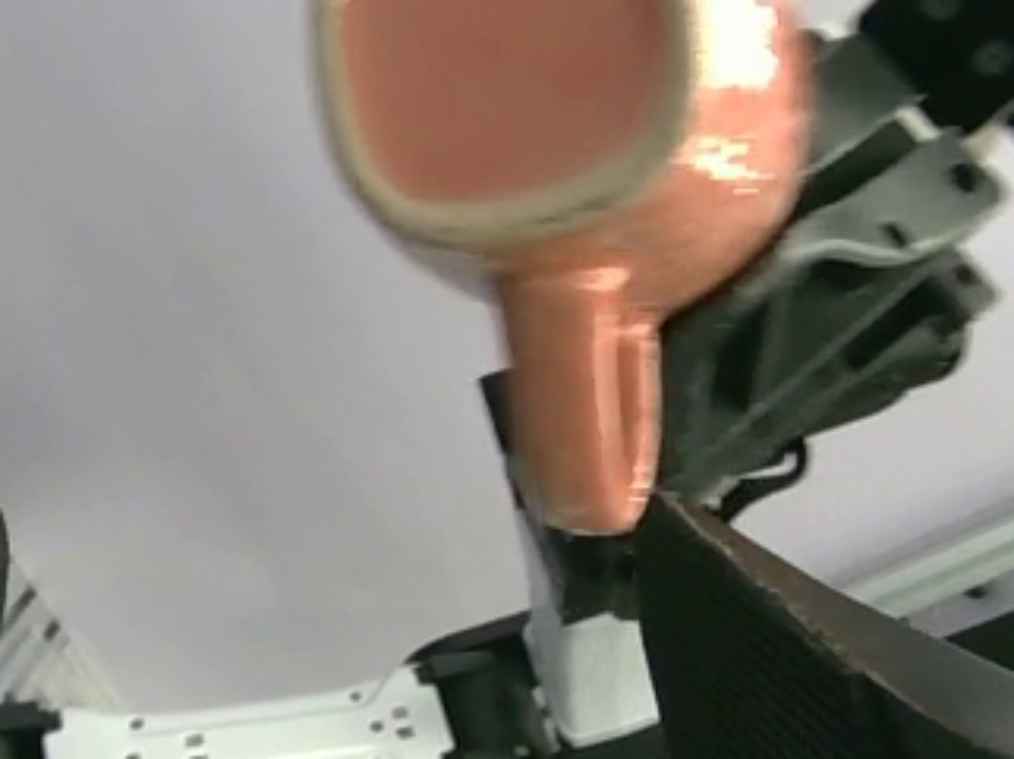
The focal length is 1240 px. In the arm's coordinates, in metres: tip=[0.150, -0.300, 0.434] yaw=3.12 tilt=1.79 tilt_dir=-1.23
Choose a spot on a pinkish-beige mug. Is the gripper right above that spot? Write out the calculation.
Pinkish-beige mug: at (565, 64)
Going straight down, the gripper lands: left of the picture
Error right in the picture ≈ -0.034 m (measured in the arm's xy plane; from this camera angle, the point appears right of the landing spot)
Error up in the picture ≈ 0.002 m
Picture right, in the arm's axes = (cos(yaw), sin(yaw)) = (cos(3.12), sin(3.12)) = (-1.000, 0.022)
Picture up, in the arm's axes = (-sin(yaw), cos(yaw)) = (-0.022, -1.000)
Move = error right × picture right + error up × picture up = -0.034 × (-1.000, 0.022) + 0.002 × (-0.022, -1.000) = (0.034, -0.003) m
Goal = tip + move = (0.150, -0.300) + (0.034, -0.003) = (0.184, -0.303) m
Length of the move = √(0.034² + (-0.003)²) = 0.034 m
Lined up (within 0.02 m)? 0.034 ≥ 0.02, so no
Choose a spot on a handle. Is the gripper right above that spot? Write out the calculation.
Handle: at (584, 348)
Going straight down, the gripper lands: left of the picture
Error right in the picture ≈ 0.000 m
Error up in the picture ≈ 0.010 m
Picture right, in the arm's axes = (cos(yaw), sin(yaw)) = (cos(3.12), sin(3.12)) = (-1.000, 0.022)
Picture up, in the arm's axes = (-sin(yaw), cos(yaw)) = (-0.022, -1.000)
Move = error right × picture right + error up × picture up = 0.000 × (-1.000, 0.022) + 0.010 × (-0.022, -1.000) = (0.000, -0.010) m
Goal = tip + move = (0.150, -0.300) + (0.000, -0.010) = (0.150, -0.310) m
Length of the move = √(0.000² + (-0.010)²) = 0.010 m
Lined up (within 0.02 m)? 0.010 < 0.02, so yes
